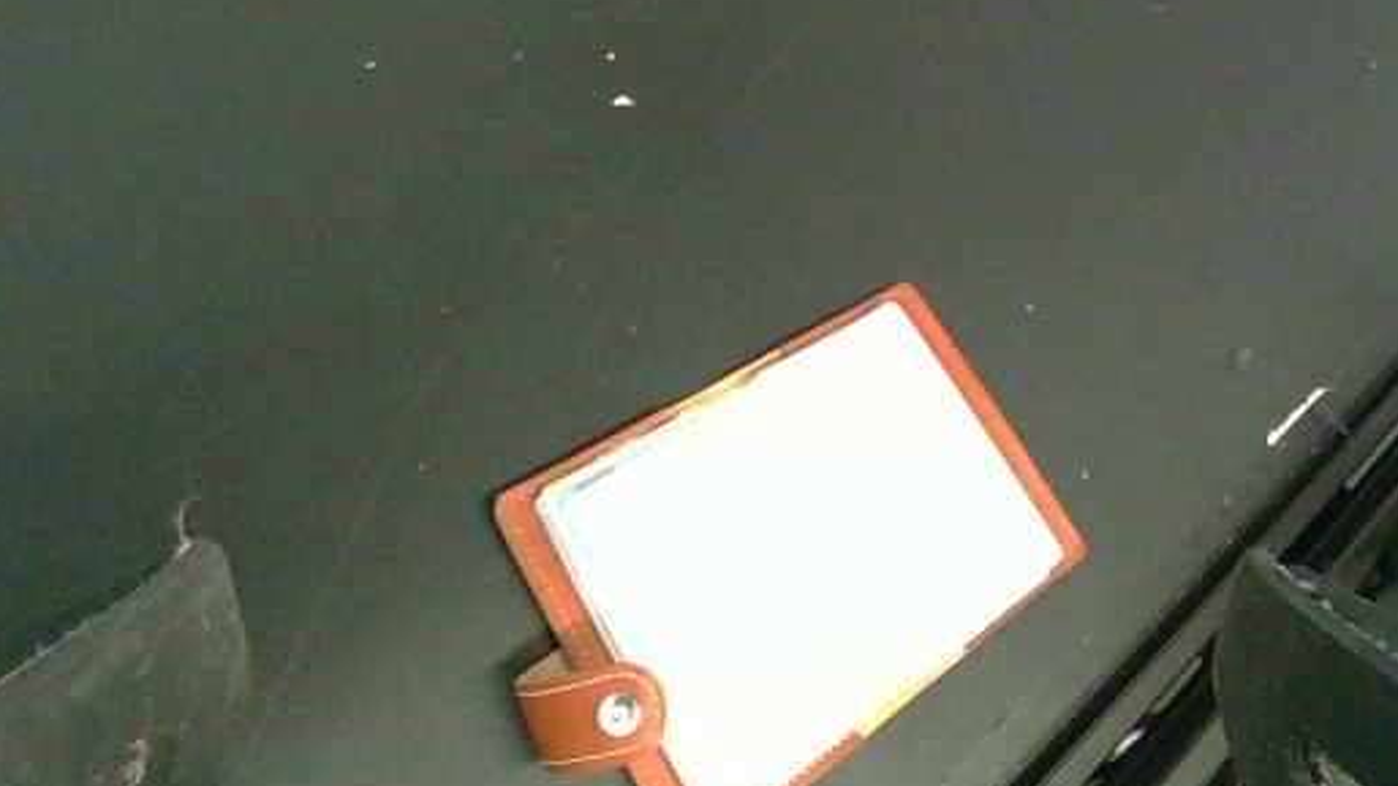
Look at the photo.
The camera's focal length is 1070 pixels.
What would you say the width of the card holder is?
10.3 cm or so.
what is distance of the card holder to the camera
Its depth is about 24.2 cm.
